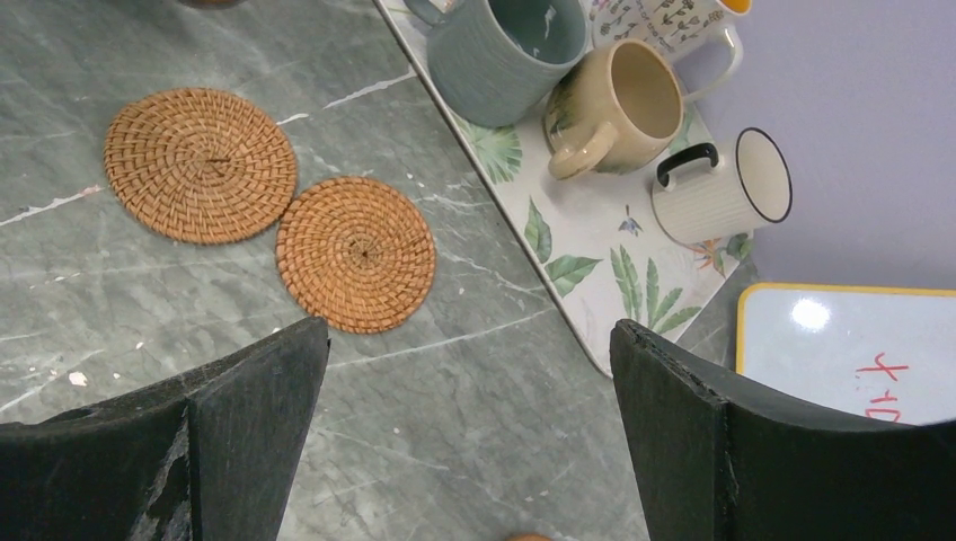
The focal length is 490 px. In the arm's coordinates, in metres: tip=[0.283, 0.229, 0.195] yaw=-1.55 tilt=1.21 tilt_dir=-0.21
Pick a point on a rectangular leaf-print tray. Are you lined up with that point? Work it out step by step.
Rectangular leaf-print tray: at (619, 273)
Where the gripper would land if lowered straight down: (329, 368)
Gap right in the picture ≈ 0.251 m
Gap up in the picture ≈ 0.095 m
Picture right, in the arm's axes = (cos(yaw), sin(yaw)) = (cos(-1.55), sin(-1.55)) = (0.021, -1.000)
Picture up, in the arm's axes = (-sin(yaw), cos(yaw)) = (1.000, 0.021)
Move = gap right × picture right + gap up × picture up = 0.251 × (0.021, -1.000) + 0.095 × (1.000, 0.021) = (0.100, -0.249) m
Target = tip + move = (0.283, 0.229) + (0.100, -0.249) = (0.383, -0.020) m
Distance to move = √(0.100² + (-0.249)²) = 0.268 m
Lined up (within 0.02 m)? 0.268 ≥ 0.02, so no
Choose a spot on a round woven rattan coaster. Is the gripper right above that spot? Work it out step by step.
Round woven rattan coaster: at (197, 151)
Where the gripper would land if lowered straight down: (329, 368)
Gap right in the picture ≈ -0.089 m
Gap up in the picture ≈ 0.122 m
Picture right, in the arm's axes = (cos(yaw), sin(yaw)) = (cos(-1.55), sin(-1.55)) = (0.021, -1.000)
Picture up, in the arm's axes = (-sin(yaw), cos(yaw)) = (1.000, 0.021)
Move = gap right × picture right + gap up × picture up = -0.089 × (0.021, -1.000) + 0.122 × (1.000, 0.021) = (0.120, 0.092) m
Target = tip + move = (0.283, 0.229) + (0.120, 0.092) = (0.403, 0.321) m
Distance to move = √(0.120² + 0.092²) = 0.151 m
Lined up (within 0.02 m)? 0.151 ≥ 0.02, so no
